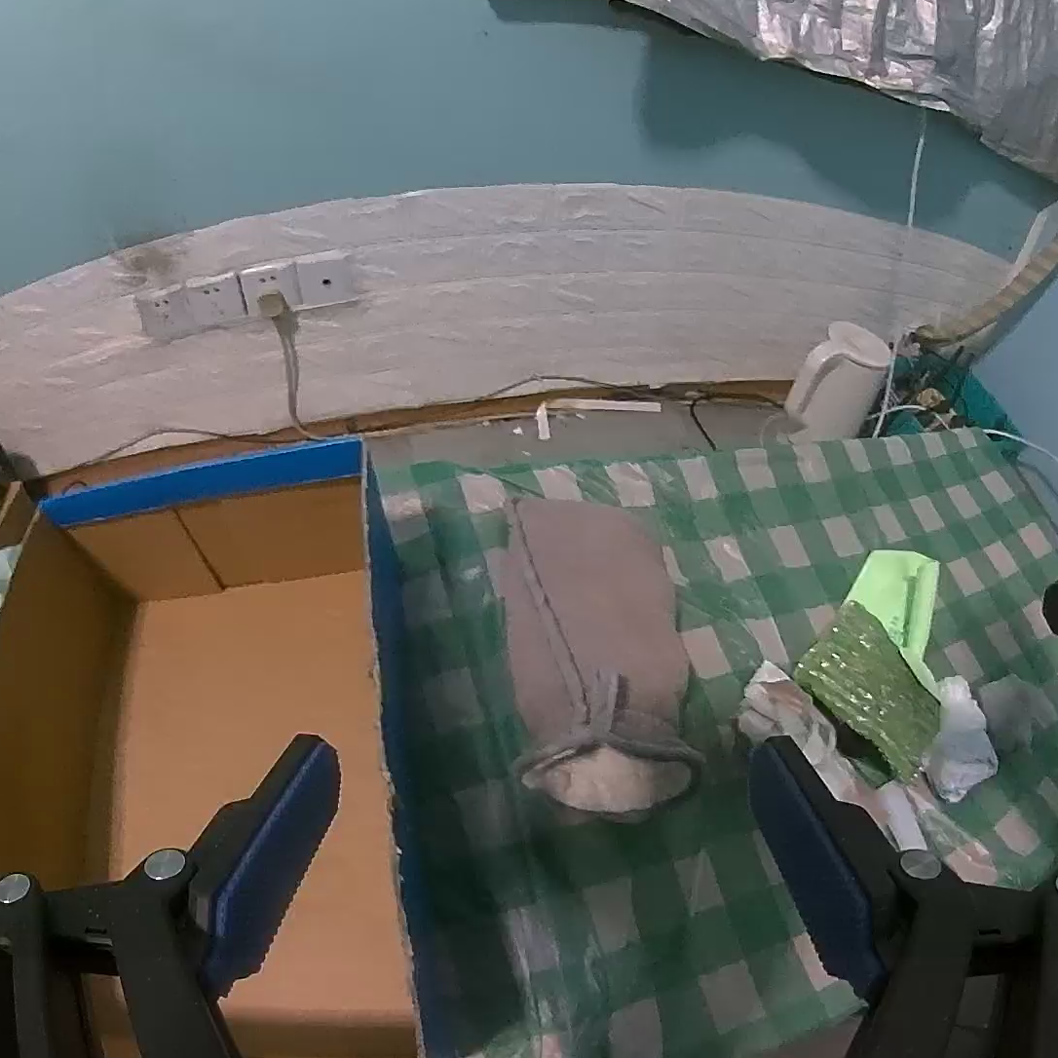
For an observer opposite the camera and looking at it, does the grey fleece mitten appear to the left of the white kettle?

No.

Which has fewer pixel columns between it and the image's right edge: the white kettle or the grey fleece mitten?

The white kettle.

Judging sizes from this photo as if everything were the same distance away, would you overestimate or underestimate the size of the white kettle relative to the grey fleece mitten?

Underestimate.

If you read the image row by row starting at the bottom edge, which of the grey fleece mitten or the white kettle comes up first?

The grey fleece mitten.

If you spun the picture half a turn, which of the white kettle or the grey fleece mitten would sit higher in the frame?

The grey fleece mitten.

